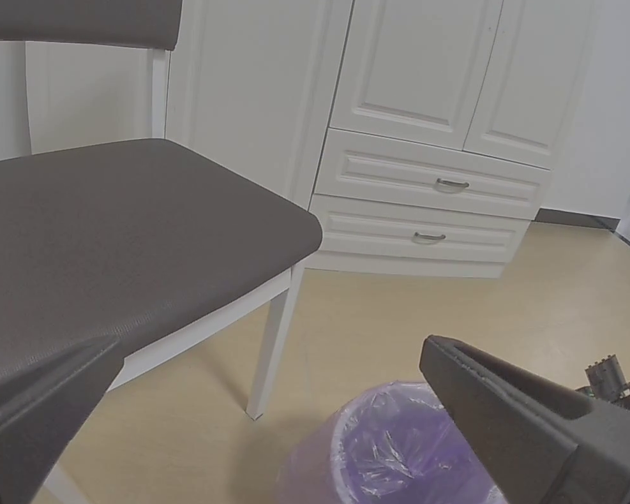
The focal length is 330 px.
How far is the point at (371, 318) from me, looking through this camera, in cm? 92.5 centimeters
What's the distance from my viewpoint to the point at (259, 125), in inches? 29.5 inches
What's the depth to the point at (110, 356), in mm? 86 millimeters
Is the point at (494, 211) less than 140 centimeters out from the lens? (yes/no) yes
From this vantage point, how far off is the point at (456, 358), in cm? 8.6 centimeters
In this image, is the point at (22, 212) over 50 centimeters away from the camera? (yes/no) no
